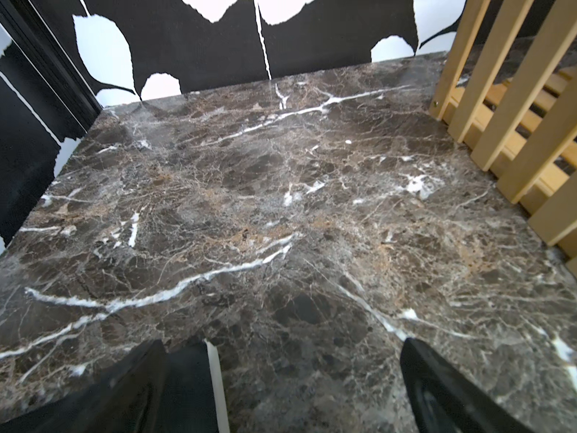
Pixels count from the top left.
Along the viewing direction, how far away is pixel (131, 51) in inches? Format: JSON
Answer: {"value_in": 13.3}
Depth to pixel (177, 410), please. [inches] Format: JSON
Answer: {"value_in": 5.1}
What's the range from the camera to pixel (12, 90) in inches? Format: JSON
Answer: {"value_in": 11.2}
Pixel (238, 395) — depth in inches? Format: JSON
Answer: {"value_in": 5.7}
